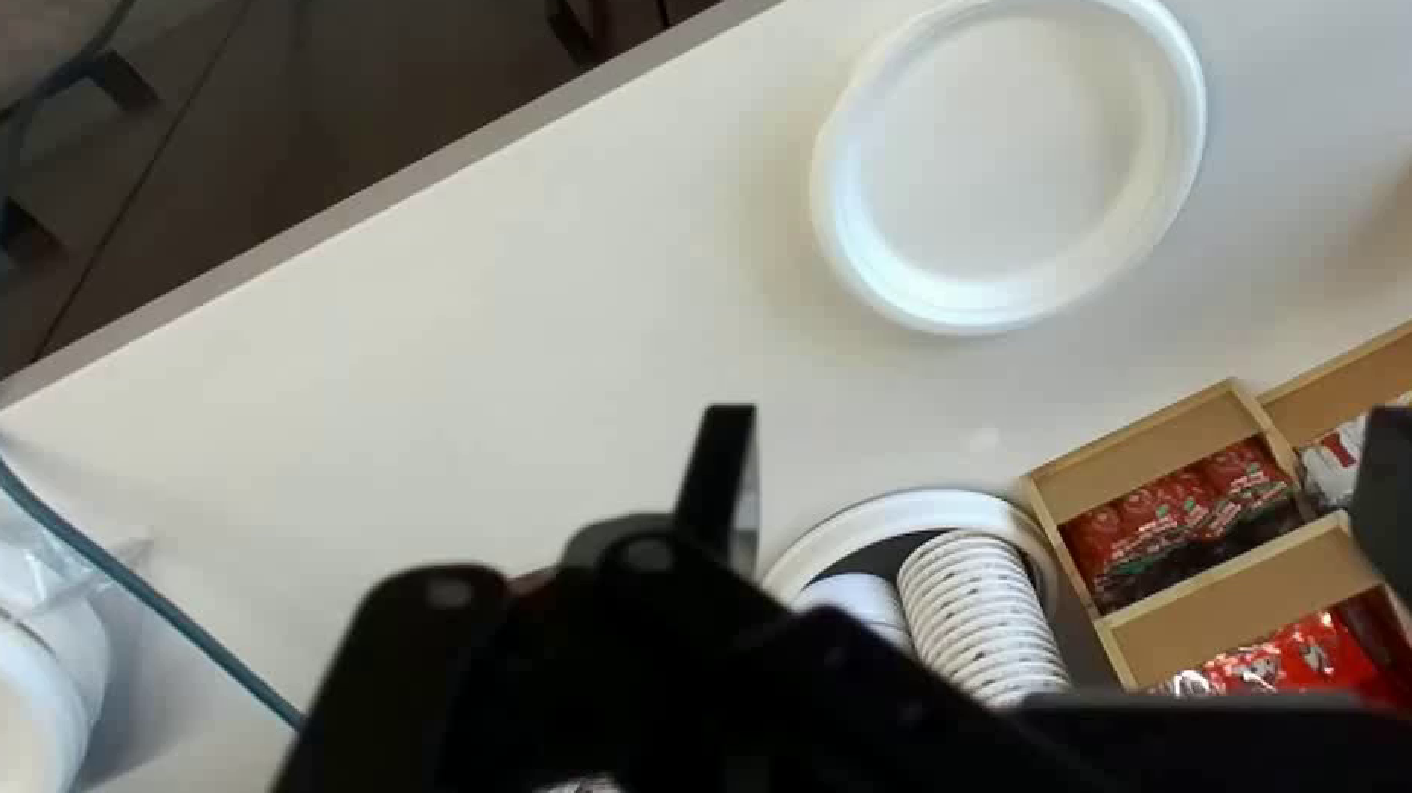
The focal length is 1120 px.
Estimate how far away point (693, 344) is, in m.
0.648
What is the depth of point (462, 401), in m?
0.636
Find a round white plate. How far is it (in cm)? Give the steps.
Position in the image: (1015, 130)
Endpoints: (825, 255), (1191, 50)
Apparent size = sqrt((1191 - 825)**2 + (255 - 50)**2) = 420 px
Real size ~ 22.1 cm
Depth = focal length * real size / apparent size = 1120 * 22.1 / 420 = 58.9 cm
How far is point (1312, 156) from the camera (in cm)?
66.2
